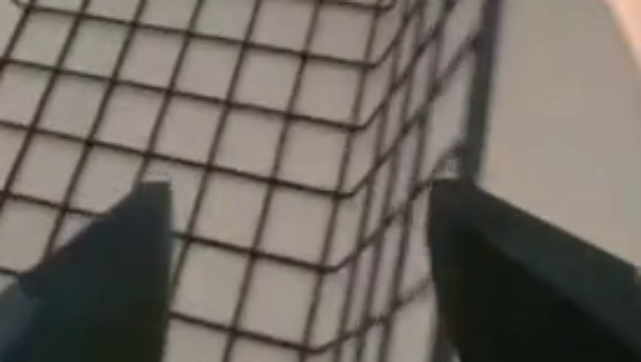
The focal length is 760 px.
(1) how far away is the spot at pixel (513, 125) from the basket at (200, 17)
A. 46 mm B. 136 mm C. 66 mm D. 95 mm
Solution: B
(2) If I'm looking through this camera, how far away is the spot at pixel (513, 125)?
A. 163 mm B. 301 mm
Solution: B
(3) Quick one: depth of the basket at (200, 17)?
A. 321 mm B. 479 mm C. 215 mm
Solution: A
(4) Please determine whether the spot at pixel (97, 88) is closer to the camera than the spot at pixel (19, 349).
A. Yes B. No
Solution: B
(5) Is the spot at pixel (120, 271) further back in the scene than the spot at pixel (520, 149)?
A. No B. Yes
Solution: A
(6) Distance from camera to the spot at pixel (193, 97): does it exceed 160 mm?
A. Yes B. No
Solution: A
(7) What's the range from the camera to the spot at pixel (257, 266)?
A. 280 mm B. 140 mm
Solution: A
